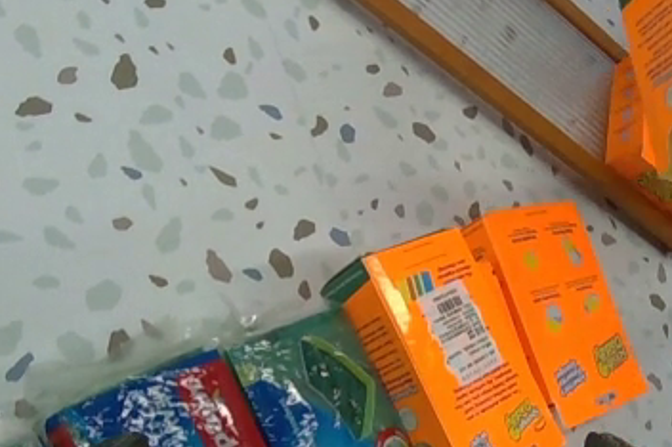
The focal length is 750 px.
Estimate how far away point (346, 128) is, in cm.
50.6
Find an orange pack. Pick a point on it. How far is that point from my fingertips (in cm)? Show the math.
Where the fingertips would meet: pixel (364, 446), depth ≈ 14.8 cm
Orange pack: pixel (535, 245), depth ≈ 51.3 cm
Ahead = object depth − fingertip depth = 51.3 − 14.8 = 36.5 cm
Right of the fingertips ≈ 9.7 cm
Down from the fingertips ≈ -7.8 cm
Straight-line distance = √(ahead² + right² + down²) = √(36.5² + 9.7² + (-7.8)²) = 38.6 cm
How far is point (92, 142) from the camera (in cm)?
39.5
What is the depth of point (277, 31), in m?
0.498
